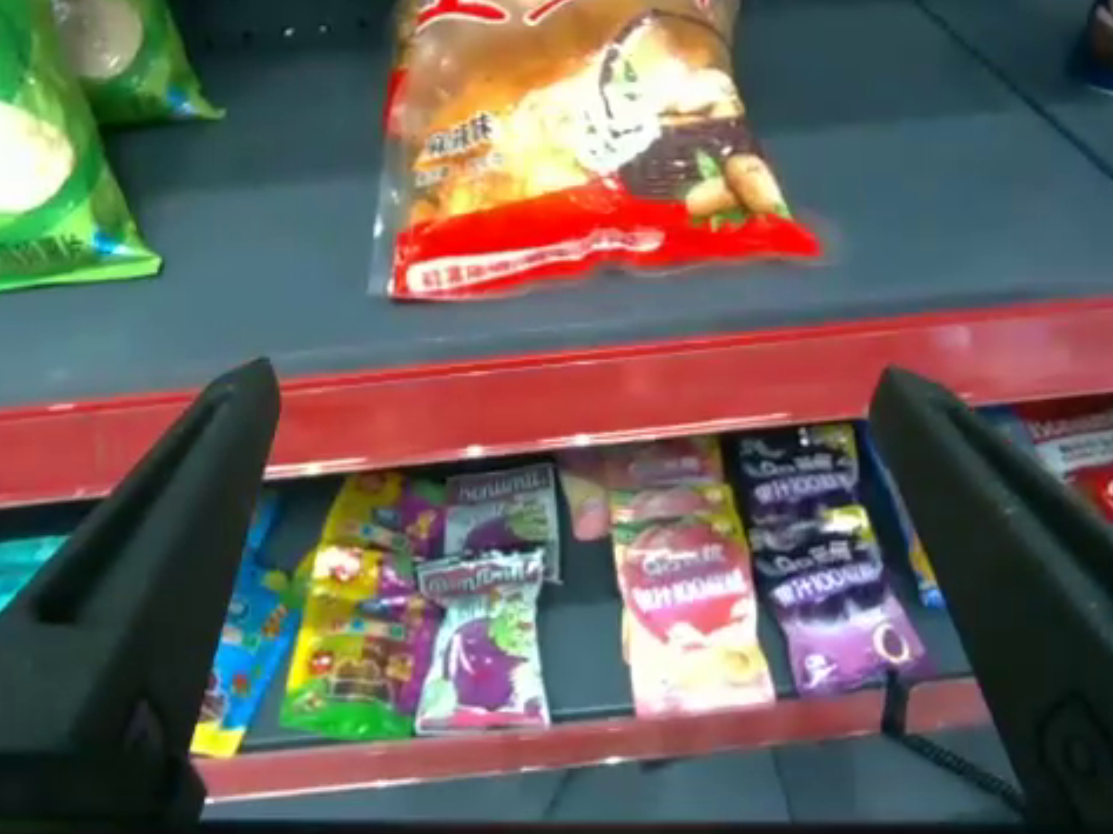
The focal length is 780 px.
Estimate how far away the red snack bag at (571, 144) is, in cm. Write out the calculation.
Physical size ≈ 14.7 cm
Edge pixels: (386, 144), (754, 144)
Size in pixels = 754 - 386 = 368 px
Depth = focal length · physical size / size in pixels = 780 · 14.7 / 368 = 31.2 cm
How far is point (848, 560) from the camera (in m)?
0.65
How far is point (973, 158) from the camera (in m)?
0.36
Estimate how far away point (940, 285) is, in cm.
30.3
